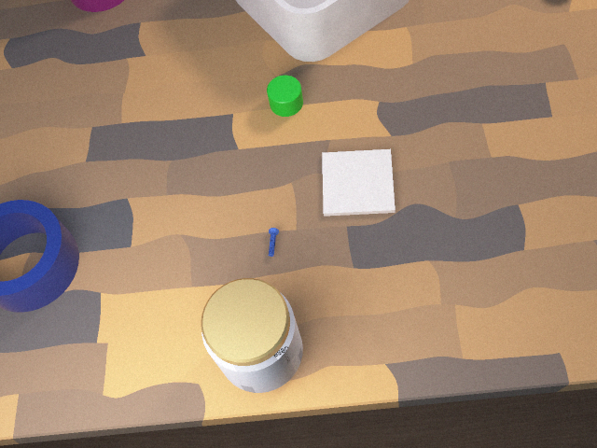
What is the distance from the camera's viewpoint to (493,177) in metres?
0.763

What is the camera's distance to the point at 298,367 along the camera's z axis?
683 millimetres

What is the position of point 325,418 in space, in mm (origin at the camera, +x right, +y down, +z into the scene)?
(55, 399, 1468)

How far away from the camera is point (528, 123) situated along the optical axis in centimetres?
78.9

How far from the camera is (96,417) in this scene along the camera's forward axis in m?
0.691

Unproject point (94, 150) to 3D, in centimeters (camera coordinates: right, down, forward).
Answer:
(-23.4, -8.4, 83.0)

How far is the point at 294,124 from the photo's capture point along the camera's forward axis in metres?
0.819

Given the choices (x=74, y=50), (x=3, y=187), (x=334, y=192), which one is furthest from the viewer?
(x=74, y=50)

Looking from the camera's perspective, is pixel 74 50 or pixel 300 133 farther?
pixel 74 50

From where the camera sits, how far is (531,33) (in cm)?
84.4

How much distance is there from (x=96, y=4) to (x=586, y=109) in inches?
23.96

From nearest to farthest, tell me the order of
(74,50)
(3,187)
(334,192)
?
(334,192) < (3,187) < (74,50)

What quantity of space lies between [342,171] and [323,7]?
7.19 inches

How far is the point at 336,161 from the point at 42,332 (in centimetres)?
35.4

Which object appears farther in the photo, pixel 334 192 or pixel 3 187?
pixel 3 187

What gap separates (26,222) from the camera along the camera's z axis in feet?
2.513

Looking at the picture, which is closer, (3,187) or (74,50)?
(3,187)

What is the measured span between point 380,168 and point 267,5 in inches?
9.23

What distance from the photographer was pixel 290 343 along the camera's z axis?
62.1cm

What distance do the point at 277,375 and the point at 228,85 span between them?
0.371m

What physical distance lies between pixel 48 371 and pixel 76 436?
0.070 metres

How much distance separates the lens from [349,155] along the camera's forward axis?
78.6 cm

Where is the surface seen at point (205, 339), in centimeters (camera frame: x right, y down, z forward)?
(-7.8, 9.8, 60.9)
